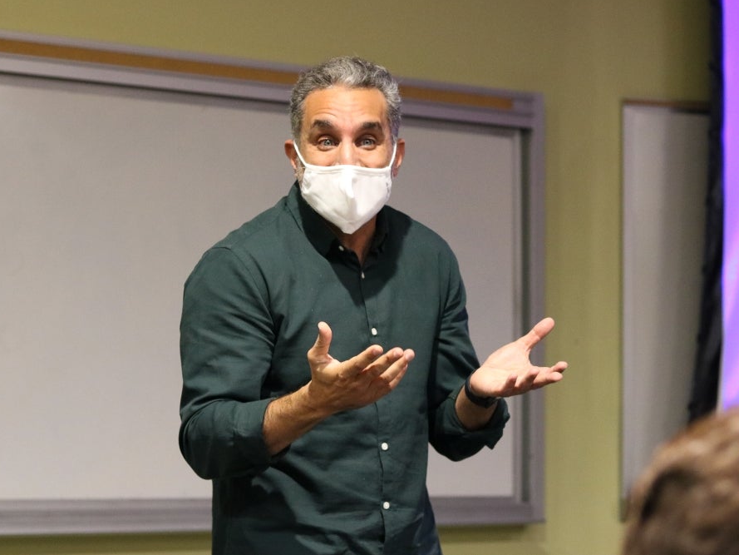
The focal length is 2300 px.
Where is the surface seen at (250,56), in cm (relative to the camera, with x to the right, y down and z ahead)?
(-34, -63, 657)

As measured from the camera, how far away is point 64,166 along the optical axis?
604cm

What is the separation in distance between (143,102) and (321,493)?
289 cm

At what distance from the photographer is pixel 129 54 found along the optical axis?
6164 millimetres

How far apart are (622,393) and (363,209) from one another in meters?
3.70

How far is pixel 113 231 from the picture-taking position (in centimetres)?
612

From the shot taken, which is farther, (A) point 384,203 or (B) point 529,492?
(B) point 529,492

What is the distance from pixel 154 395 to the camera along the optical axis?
6.16m

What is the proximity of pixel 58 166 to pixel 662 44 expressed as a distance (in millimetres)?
2382

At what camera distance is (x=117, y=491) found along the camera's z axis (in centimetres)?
602

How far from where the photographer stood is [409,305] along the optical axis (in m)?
3.79

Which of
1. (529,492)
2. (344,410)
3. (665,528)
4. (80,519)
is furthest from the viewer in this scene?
(529,492)

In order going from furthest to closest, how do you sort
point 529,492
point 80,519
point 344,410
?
point 529,492, point 80,519, point 344,410

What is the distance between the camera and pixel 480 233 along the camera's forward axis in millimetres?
7024

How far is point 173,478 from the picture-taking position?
615 cm

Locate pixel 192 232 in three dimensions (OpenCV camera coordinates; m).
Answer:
(-0.49, -0.12, 6.31)

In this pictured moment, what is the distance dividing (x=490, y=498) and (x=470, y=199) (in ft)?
2.98

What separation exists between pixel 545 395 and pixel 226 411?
4.00 m

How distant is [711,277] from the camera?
700 centimetres

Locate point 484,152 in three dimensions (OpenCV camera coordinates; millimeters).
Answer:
(353, -383, 7066)

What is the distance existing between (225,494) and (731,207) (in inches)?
143

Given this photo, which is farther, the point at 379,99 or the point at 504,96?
the point at 504,96

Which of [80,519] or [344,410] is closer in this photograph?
[344,410]
